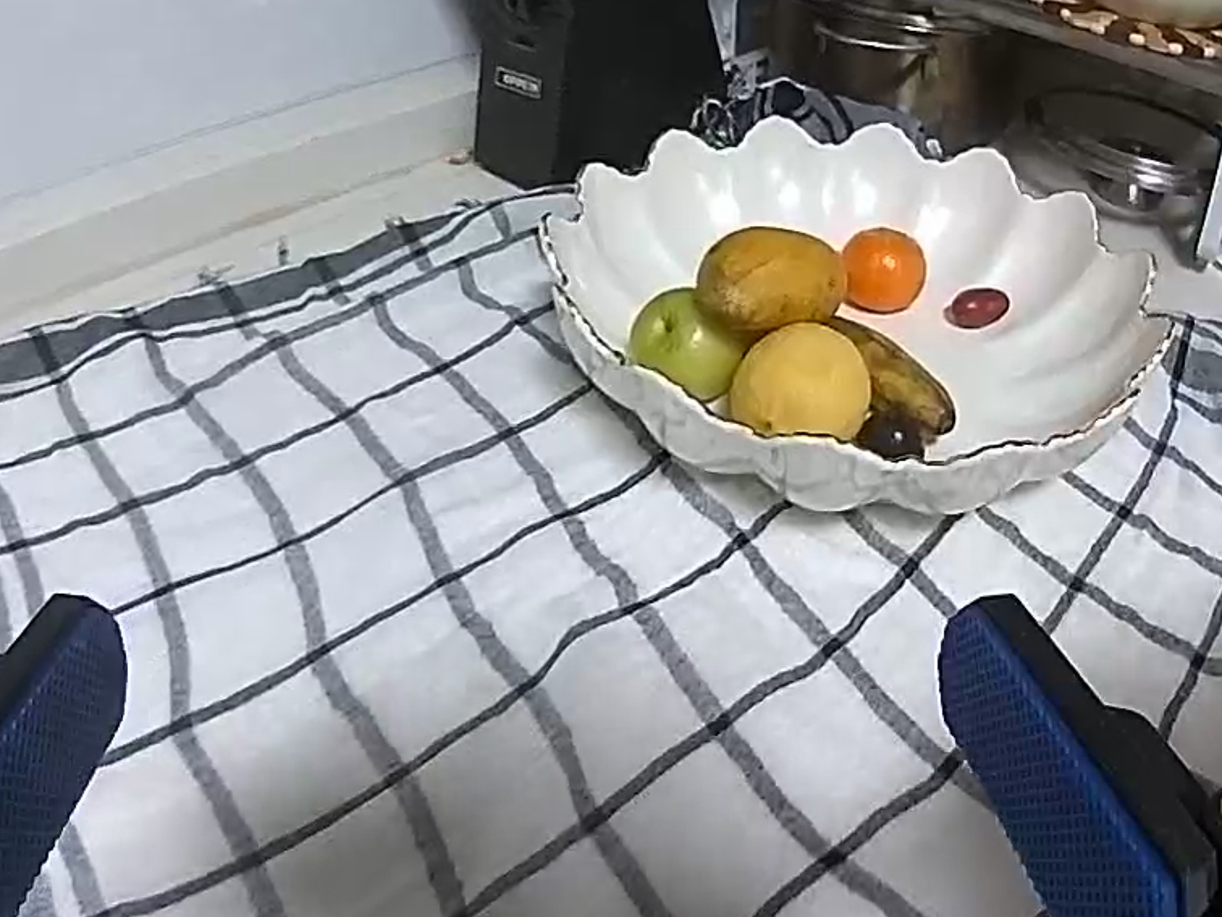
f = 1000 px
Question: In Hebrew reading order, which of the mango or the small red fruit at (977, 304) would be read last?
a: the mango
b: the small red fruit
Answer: a

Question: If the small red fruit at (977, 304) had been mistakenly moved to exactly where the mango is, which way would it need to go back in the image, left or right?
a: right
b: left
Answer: a

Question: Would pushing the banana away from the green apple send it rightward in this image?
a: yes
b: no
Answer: a

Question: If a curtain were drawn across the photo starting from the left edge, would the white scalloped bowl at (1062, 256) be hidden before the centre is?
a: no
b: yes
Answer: a

